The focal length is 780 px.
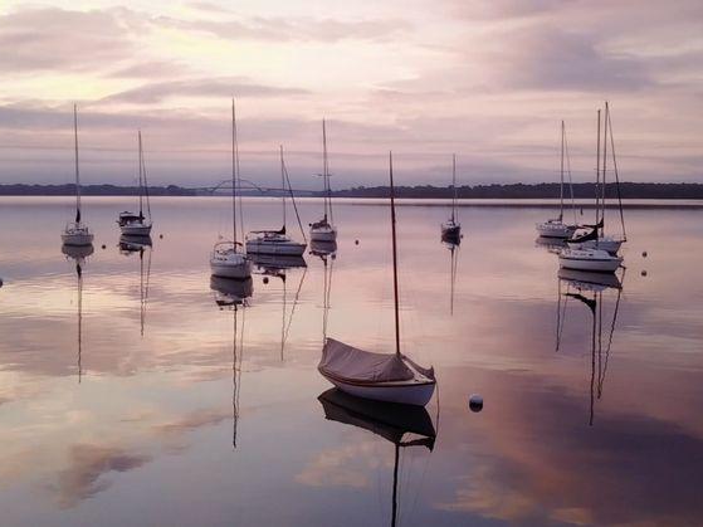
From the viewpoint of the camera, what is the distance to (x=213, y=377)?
947 inches

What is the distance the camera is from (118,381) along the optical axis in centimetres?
2351

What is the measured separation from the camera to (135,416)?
20.0 metres

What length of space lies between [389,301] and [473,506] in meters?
25.8

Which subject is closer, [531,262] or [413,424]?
[413,424]

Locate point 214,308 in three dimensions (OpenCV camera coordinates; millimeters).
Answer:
(-6596, 2186, 38104)

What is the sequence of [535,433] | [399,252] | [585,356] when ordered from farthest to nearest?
[399,252]
[585,356]
[535,433]

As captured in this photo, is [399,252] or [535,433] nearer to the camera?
[535,433]

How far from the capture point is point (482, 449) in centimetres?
1746

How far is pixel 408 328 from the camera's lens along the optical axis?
105 ft

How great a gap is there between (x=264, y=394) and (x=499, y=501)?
9307mm

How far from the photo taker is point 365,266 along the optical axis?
196 feet

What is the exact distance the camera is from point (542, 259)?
65288 mm

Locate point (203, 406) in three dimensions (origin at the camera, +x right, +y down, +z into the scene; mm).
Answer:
(-3925, 3804, 20953)

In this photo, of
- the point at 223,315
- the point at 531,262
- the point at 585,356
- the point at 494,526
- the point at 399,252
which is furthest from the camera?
the point at 399,252

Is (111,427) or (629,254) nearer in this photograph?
(111,427)

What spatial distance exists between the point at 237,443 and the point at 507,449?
20.1ft

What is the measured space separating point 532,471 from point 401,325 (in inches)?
669

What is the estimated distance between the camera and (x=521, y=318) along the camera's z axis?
34.8 meters

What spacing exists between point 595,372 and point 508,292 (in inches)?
776

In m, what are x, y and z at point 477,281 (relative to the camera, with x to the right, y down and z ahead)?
(7.95, 1.11, 49.16)

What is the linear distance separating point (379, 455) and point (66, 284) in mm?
34348

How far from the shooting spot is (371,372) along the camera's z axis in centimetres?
2078
